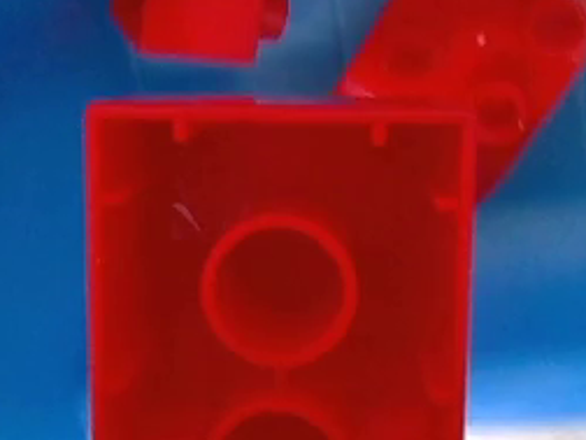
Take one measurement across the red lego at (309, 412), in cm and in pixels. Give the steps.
Physical size: about 3.0 cm
Opposite edges: (94, 412), (463, 412)
Size in the image = 463 - 94 = 369 px
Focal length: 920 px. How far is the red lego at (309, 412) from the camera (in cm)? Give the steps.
Depth = focal length * physical size / size in the image = 920 * 3.0 / 369 = 7.5 cm
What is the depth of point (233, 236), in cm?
7.2
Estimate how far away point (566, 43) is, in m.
0.143
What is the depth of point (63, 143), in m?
0.144
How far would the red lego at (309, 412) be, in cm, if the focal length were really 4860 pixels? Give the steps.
Depth = focal length * physical size / size in the image = 4860 * 3.0 / 369 = 39.5 cm
